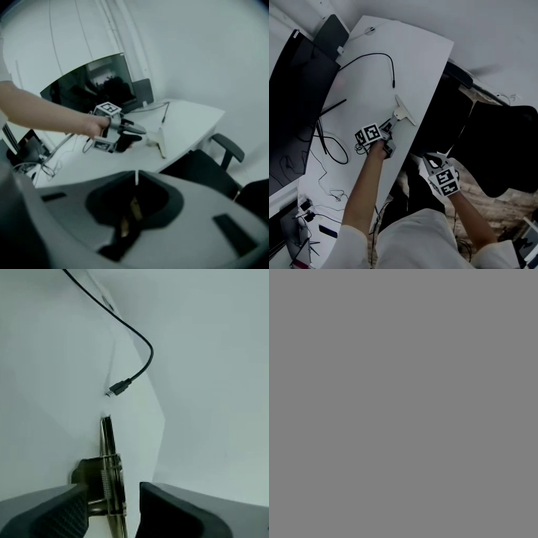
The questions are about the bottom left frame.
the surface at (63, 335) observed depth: 0.185m
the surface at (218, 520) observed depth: 0.048m
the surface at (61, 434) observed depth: 0.134m
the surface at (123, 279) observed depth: 0.568m
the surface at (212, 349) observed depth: 0.587m
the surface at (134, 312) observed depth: 0.605m
